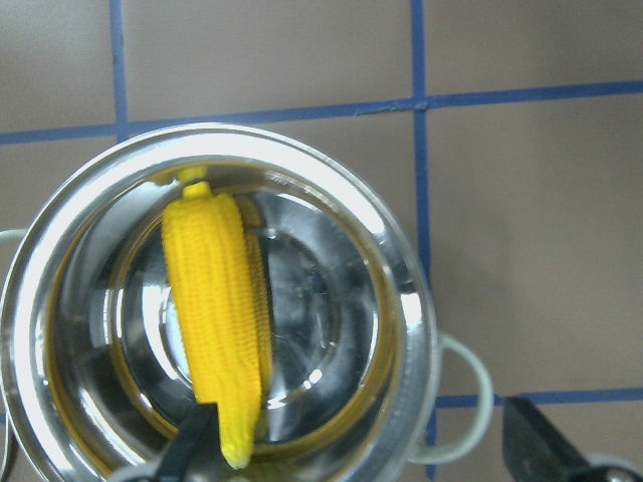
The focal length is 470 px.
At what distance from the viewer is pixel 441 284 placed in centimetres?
38.6

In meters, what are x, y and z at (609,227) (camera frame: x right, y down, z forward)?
(0.232, -0.012, 0.377)

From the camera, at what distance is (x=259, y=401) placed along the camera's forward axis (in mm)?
335

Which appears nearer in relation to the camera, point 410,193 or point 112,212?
point 112,212

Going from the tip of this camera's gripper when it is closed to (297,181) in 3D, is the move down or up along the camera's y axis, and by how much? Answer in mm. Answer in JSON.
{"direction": "up", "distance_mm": 95}

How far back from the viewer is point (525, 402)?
0.139 meters

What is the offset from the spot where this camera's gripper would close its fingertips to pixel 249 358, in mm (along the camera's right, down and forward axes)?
(-63, 23, 163)

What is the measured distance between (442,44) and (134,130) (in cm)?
26.4

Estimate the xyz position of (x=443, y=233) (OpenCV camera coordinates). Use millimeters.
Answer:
(99, -8, 384)

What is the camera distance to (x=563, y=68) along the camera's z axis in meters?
0.372

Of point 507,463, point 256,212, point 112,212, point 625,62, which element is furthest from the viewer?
point 625,62

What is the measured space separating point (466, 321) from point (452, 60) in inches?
8.40

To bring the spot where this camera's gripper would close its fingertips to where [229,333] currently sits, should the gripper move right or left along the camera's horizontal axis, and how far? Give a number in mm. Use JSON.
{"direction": "left", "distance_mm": 75}

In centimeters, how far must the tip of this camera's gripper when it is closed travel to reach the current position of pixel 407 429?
13.2

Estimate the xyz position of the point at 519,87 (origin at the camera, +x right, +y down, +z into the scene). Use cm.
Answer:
(15.9, -12.5, 37.5)

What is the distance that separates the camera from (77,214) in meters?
0.285

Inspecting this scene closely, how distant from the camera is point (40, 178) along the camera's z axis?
1.308ft

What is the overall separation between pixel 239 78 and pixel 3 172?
220 millimetres

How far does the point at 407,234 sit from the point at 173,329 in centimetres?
20.3

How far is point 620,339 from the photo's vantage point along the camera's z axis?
381 mm

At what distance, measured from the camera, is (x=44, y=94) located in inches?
15.54

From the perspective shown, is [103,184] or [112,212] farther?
[112,212]

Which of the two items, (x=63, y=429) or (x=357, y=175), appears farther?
(x=357, y=175)

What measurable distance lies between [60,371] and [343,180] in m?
0.226

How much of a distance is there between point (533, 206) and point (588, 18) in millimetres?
155

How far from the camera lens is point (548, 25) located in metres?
0.371

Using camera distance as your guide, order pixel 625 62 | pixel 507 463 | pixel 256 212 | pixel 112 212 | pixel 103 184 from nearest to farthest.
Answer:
pixel 507 463
pixel 103 184
pixel 112 212
pixel 256 212
pixel 625 62
